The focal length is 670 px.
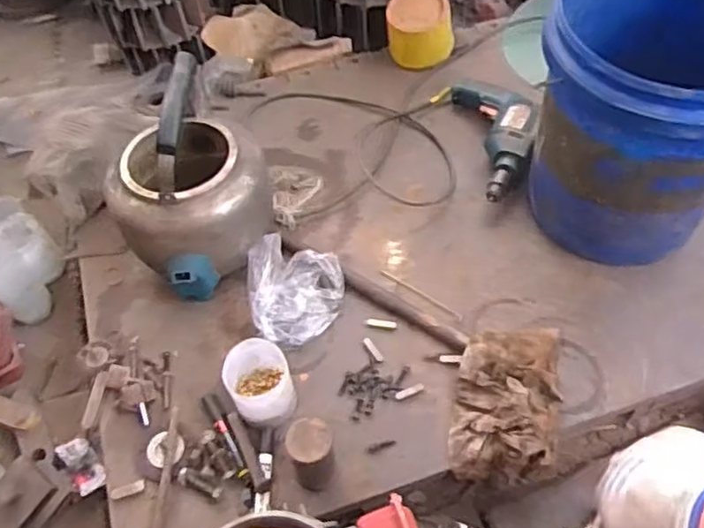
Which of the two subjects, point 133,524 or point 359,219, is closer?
point 133,524

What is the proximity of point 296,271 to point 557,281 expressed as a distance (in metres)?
0.369

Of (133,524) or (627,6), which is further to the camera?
(627,6)

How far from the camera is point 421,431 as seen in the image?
82.5 cm

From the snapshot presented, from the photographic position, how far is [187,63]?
2.769 feet

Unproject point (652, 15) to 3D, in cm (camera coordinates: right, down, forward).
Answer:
(39.4, -32.6, 88.4)

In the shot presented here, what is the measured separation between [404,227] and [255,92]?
0.398 meters

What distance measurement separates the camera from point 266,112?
119.7 centimetres

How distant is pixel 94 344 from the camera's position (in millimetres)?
902

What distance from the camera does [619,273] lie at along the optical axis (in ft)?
3.115

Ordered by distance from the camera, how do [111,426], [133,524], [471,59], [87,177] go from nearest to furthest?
[133,524], [111,426], [87,177], [471,59]

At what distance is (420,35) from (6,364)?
840mm

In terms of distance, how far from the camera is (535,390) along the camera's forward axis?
32.25 inches

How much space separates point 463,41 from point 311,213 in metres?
0.480

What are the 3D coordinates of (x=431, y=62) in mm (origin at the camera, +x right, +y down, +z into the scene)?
(141, -358, 1199)

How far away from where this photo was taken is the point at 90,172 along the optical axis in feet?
3.434

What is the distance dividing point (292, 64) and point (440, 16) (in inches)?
10.91

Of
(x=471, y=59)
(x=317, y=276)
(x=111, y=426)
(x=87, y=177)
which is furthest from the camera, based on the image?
(x=471, y=59)

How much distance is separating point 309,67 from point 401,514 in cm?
85.5

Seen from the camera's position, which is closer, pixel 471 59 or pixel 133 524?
pixel 133 524

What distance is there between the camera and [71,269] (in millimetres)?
1088

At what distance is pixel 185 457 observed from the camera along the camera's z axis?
0.812 metres

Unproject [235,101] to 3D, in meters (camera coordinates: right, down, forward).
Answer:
(-0.205, -0.286, 1.188)
